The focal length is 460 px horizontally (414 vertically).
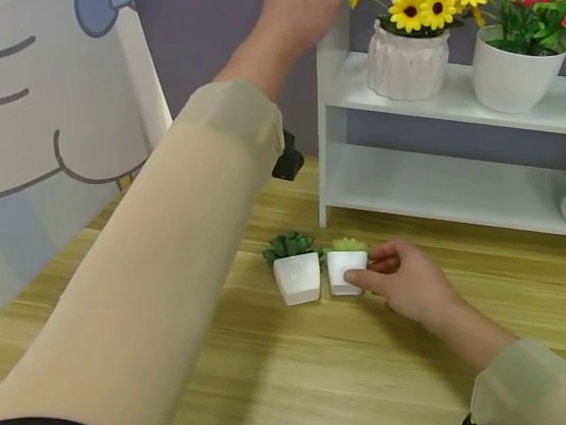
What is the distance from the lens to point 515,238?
60.5 centimetres

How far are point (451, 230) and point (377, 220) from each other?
108 mm

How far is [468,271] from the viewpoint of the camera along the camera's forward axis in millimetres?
570

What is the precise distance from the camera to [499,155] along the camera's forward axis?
62.2 centimetres

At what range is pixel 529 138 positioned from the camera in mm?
576

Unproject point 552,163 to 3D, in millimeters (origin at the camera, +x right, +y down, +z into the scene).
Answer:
(390, -74, 603)

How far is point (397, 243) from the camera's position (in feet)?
1.769

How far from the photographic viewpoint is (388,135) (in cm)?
65.9

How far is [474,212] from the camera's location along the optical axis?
60.4 centimetres

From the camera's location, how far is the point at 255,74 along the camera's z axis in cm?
38.6

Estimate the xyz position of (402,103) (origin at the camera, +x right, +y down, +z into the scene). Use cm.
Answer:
(13.0, -13.4, 49.1)

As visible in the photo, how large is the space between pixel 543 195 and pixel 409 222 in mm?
200

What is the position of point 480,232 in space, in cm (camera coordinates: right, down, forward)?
(27.6, 3.6, 61.7)

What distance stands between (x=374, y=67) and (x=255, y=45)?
5.99 inches

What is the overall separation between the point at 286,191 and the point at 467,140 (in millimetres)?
290

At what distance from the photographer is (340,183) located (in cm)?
67.5

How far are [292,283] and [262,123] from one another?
24.5 cm

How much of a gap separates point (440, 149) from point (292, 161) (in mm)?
317
